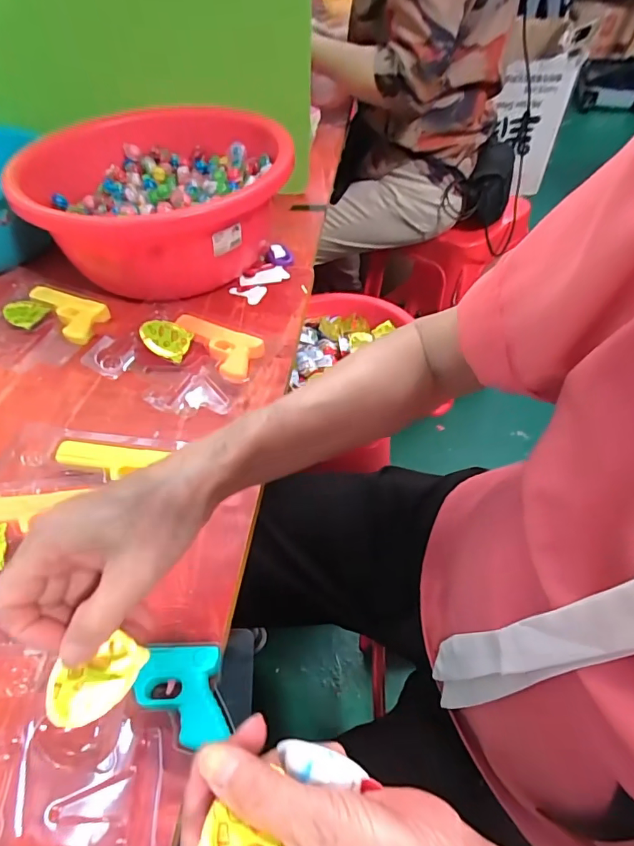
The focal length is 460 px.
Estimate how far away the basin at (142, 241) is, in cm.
56.0
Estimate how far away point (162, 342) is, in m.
0.472
